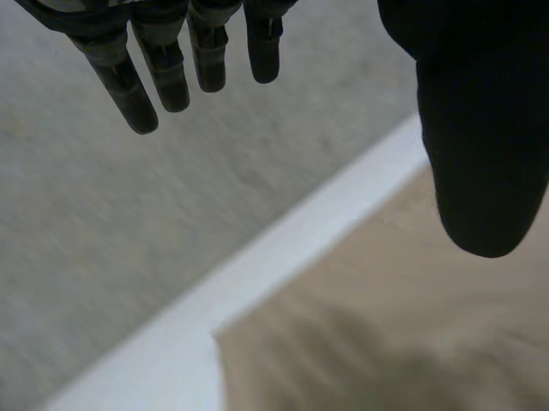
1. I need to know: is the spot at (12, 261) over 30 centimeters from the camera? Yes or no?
yes
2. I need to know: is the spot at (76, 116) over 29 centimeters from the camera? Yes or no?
yes
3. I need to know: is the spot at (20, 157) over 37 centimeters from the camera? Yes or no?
yes
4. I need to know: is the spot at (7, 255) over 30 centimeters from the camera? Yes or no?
yes
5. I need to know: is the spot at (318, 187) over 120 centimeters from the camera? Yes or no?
no
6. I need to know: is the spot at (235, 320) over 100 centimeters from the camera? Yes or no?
no
